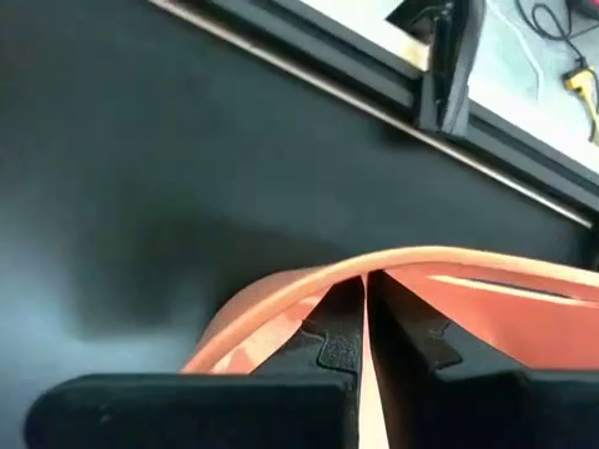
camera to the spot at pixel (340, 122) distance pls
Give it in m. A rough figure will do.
Depth: 0.19 meters.
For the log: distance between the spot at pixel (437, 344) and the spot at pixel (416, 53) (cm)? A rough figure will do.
Around 16 centimeters, point to point.
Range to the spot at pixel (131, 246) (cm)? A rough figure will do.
About 17 centimeters from the camera.
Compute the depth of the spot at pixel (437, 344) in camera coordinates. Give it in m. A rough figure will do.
It's about 0.06 meters away.
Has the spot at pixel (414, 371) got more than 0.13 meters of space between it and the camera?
nope
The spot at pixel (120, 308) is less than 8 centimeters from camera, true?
nope
